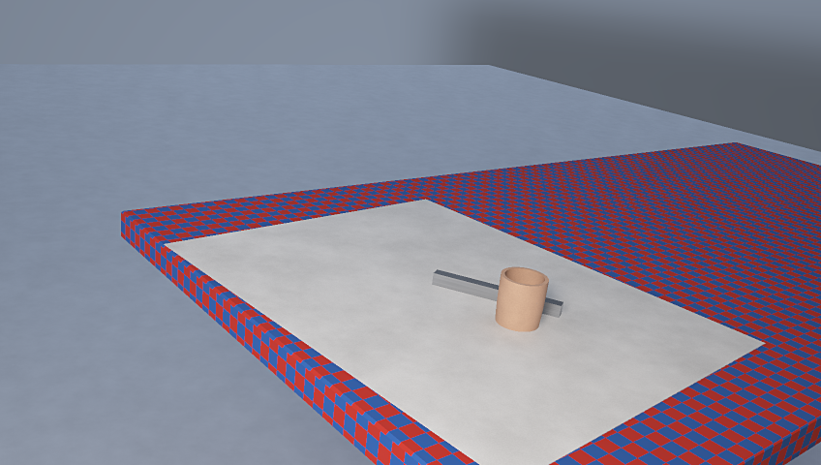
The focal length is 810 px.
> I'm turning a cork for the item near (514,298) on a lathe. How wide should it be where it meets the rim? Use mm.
32
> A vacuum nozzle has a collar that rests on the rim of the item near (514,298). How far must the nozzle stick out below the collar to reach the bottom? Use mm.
32
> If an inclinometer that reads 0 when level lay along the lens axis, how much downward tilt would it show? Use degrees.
20
